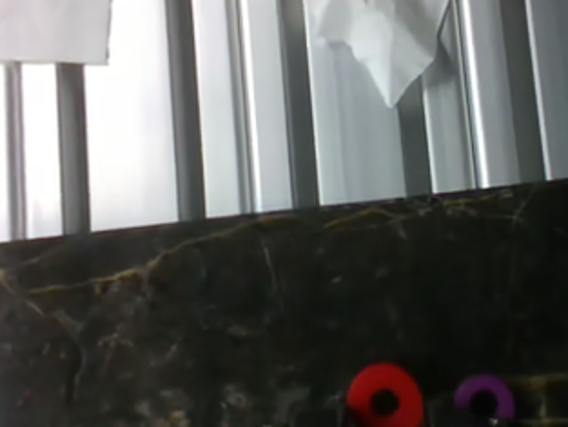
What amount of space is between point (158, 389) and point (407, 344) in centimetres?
8.4

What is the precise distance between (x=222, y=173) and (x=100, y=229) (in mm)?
45

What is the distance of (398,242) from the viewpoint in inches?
10.90

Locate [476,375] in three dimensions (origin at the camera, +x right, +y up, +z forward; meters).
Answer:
(0.064, -0.054, 0.267)

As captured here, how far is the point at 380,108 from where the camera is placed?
284mm

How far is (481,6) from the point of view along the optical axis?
0.28 m

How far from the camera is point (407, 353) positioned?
0.27 meters

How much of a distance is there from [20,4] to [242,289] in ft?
0.42

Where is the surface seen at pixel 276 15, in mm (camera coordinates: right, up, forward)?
(-3, 70, 293)

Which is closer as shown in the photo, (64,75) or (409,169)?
(409,169)

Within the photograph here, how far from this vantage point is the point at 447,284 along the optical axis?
0.894ft

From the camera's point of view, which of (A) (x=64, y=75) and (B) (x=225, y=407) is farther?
(A) (x=64, y=75)

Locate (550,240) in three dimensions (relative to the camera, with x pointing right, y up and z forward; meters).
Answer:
(0.090, -0.009, 0.268)

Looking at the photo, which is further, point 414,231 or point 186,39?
point 186,39

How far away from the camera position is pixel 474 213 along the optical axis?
0.27 m

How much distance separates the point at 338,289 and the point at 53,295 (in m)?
0.10

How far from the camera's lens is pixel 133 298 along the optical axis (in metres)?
0.29

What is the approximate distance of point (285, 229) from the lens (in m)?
0.28

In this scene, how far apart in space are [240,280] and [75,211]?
0.204ft

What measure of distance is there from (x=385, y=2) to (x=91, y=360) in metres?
0.15

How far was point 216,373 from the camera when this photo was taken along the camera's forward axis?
11.07 inches
